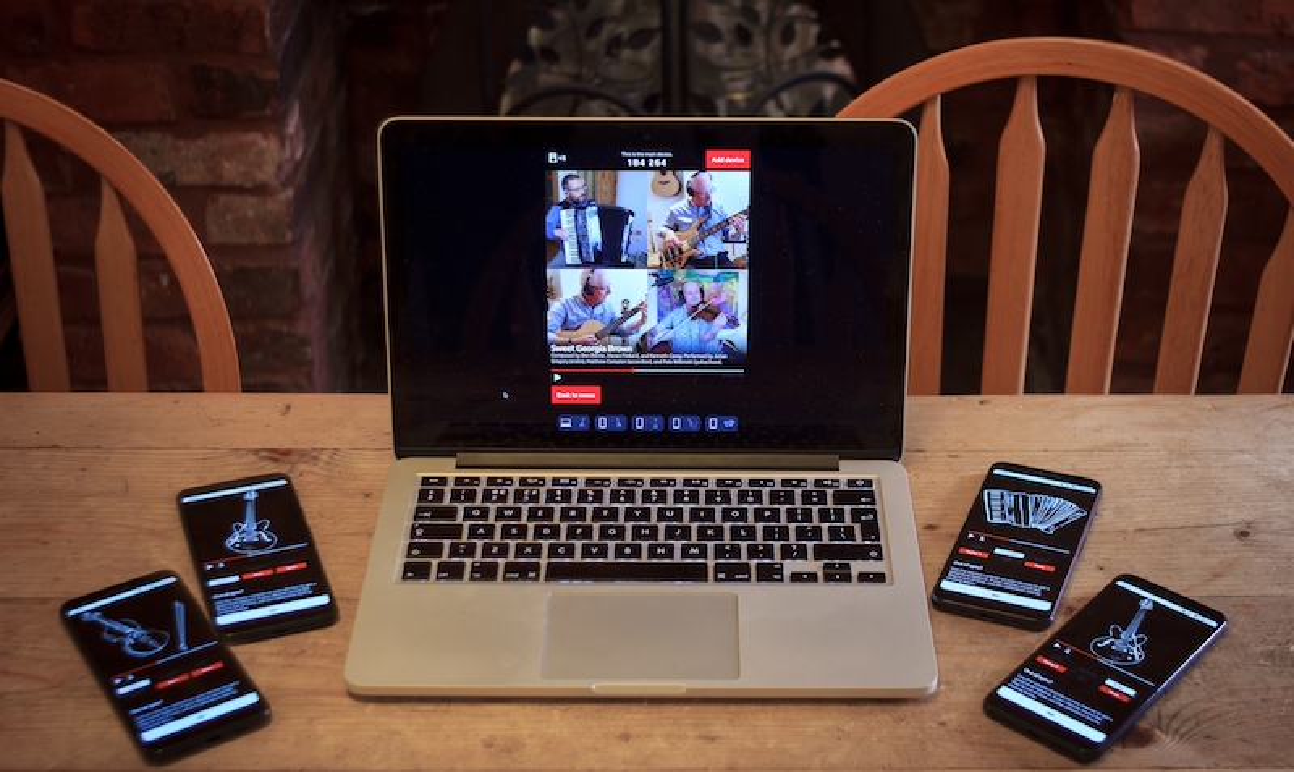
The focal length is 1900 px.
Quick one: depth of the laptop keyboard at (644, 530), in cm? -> Around 109.2 centimetres.
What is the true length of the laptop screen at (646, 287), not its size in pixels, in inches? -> Around 12.1 inches.
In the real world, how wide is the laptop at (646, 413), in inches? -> Around 11.7 inches.
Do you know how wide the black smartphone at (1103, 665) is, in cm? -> Around 6.3 centimetres.
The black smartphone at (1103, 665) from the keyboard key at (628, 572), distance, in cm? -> Around 26.3 centimetres.
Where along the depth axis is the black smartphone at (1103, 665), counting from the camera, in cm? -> Around 100.9 centimetres.
